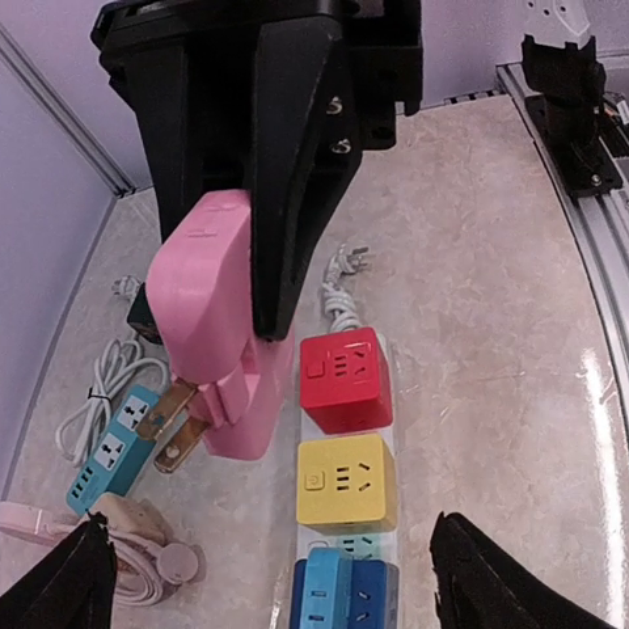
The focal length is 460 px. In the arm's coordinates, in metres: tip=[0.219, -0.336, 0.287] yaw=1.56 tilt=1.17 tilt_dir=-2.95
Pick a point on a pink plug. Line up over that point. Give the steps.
Pink plug: at (201, 271)
Going straight down, the gripper lands at: (429, 587)
Gap right in the image ~ 0.007 m (measured parallel to the ground, though from here the point appears left of the landing spot)
Gap up in the image ~ 0.042 m
Image right, in the arm's axes = (cos(yaw), sin(yaw)) = (cos(1.56), sin(1.56)) = (0.011, 1.000)
Image up, in the arm's axes = (-sin(yaw), cos(yaw)) = (-1.000, 0.011)
Move = gap right * image right + gap up * image up = 0.007 * (0.011, 1.000) + 0.042 * (-1.000, 0.011) = (-0.042, 0.007) m
Target = tip + move = (0.219, -0.336) + (-0.042, 0.007) = (0.177, -0.329) m
Length of the move = sqrt((-0.042)**2 + 0.007**2) = 0.043 m
Lined up before the move (within 0.02 m)? 0.043 >= 0.02, so no
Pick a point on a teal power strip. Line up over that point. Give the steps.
Teal power strip: at (122, 452)
Going straight down, the gripper lands at: (429, 587)
Gap right in the image ~ -0.281 m
Gap up in the image ~ 0.151 m
Image right, in the arm's axes = (cos(yaw), sin(yaw)) = (cos(1.56), sin(1.56)) = (0.011, 1.000)
Image up, in the arm's axes = (-sin(yaw), cos(yaw)) = (-1.000, 0.011)
Move = gap right * image right + gap up * image up = -0.281 * (0.011, 1.000) + 0.151 * (-1.000, 0.011) = (-0.154, -0.279) m
Target = tip + move = (0.219, -0.336) + (-0.154, -0.279) = (0.065, -0.615) m
Length of the move = sqrt((-0.154)**2 + (-0.279)**2) = 0.319 m
Lined up before the move (within 0.02 m)? 0.319 >= 0.02, so no
